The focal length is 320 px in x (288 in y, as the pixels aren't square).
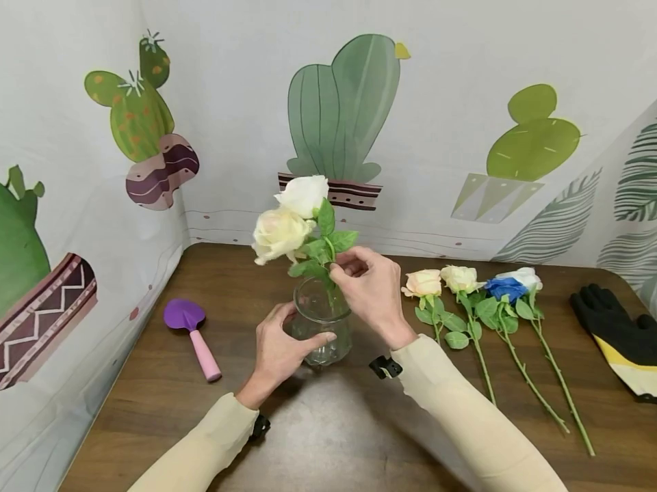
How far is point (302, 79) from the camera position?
0.436 metres

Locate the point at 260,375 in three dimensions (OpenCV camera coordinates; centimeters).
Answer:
(-9.4, 19.9, 43.8)

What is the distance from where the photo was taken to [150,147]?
0.465m

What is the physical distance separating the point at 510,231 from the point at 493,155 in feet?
0.722

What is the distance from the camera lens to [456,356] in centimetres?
59.8

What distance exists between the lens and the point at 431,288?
0.650 metres

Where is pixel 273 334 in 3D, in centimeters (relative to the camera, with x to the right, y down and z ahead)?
(-7.9, 14.2, 45.9)

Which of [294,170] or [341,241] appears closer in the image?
[341,241]

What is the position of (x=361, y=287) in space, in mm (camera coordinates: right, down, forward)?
(40, 58, 403)

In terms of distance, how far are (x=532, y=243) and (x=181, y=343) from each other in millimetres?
746

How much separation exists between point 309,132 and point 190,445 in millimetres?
509

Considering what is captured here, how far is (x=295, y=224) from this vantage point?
15.33 inches

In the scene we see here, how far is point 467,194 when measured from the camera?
0.591 meters

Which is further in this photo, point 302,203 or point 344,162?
point 344,162

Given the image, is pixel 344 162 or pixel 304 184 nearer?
pixel 304 184

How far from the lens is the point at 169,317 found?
59.6 cm

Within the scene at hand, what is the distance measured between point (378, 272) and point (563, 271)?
58.7cm

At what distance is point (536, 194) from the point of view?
0.578 metres

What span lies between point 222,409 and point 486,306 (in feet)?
1.701

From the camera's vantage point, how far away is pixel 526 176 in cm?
54.6

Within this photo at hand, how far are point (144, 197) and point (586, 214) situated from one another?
2.593ft

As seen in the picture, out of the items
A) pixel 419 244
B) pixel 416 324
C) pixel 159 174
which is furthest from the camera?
pixel 419 244

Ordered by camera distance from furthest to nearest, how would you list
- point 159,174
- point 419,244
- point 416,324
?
point 419,244, point 416,324, point 159,174
